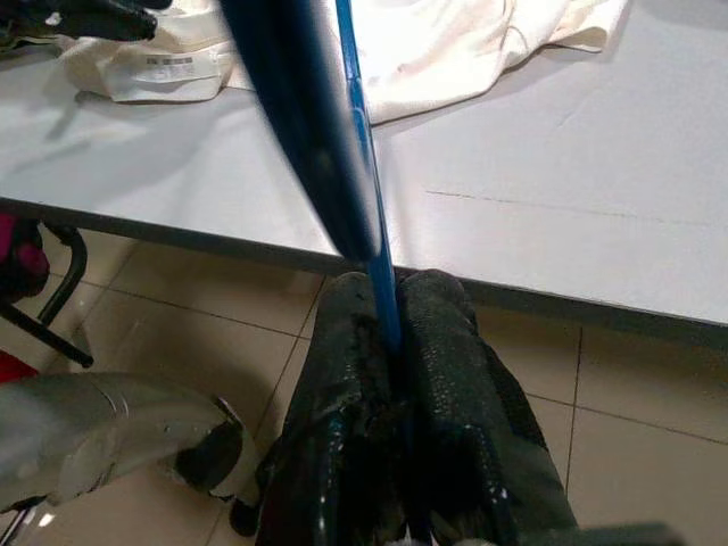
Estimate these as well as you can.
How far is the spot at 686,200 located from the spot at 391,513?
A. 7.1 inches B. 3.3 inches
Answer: A.
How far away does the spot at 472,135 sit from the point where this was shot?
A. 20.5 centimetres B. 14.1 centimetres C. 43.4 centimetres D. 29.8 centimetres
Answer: A.
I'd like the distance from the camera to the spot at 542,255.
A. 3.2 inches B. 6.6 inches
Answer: B.
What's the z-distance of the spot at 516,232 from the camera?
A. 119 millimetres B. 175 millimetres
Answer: B.
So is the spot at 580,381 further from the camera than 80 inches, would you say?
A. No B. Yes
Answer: A.
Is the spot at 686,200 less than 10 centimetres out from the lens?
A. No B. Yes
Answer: A.
